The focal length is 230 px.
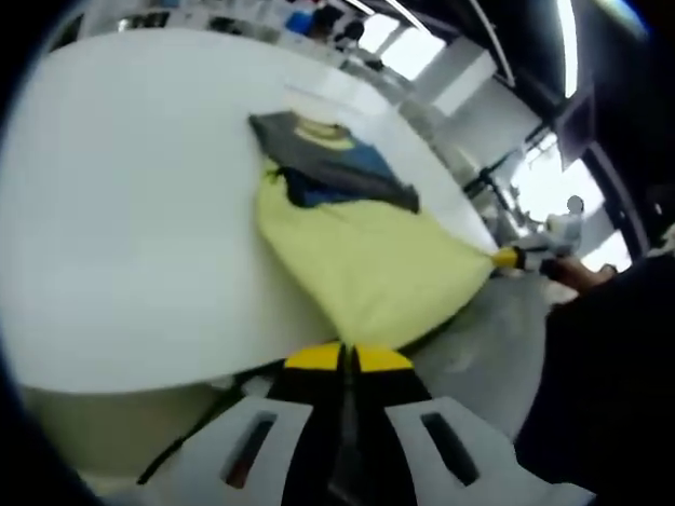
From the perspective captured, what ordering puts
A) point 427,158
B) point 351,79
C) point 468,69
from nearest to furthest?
point 427,158 → point 351,79 → point 468,69

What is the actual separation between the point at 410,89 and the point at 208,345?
9.934 ft

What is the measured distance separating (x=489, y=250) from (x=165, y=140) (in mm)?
868

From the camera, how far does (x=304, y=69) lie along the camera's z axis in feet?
2.150

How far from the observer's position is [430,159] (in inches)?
31.45

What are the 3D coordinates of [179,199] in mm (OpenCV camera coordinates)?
(-162, -54, 190)

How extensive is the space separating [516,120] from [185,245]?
5.649 metres

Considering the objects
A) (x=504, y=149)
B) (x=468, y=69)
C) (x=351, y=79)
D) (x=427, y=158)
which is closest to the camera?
(x=427, y=158)

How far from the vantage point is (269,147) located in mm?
273

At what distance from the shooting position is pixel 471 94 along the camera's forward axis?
3214 millimetres

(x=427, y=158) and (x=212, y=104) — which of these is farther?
(x=427, y=158)

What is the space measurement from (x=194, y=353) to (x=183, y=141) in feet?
0.822

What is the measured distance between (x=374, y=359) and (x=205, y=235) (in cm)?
18.2

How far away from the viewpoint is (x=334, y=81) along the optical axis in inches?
29.37

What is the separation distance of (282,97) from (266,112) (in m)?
0.115

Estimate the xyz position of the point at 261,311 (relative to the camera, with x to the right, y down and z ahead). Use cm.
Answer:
(-6.6, 5.1, 18.9)

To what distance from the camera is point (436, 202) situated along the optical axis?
1.871 ft

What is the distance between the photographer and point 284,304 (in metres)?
0.204

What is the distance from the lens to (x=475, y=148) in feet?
13.227

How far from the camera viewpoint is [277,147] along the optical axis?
0.919ft

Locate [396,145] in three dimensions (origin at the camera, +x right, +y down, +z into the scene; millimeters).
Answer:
(186, -342, 654)

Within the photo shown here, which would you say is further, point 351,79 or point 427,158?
point 351,79

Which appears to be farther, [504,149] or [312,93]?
[504,149]
